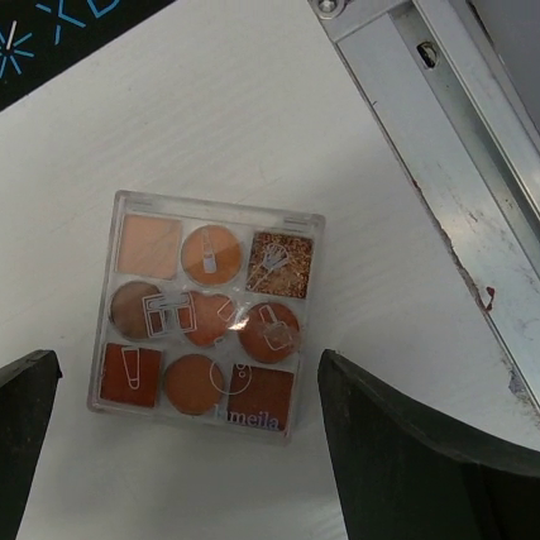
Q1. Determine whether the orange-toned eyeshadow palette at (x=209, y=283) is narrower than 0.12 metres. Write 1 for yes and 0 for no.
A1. 1

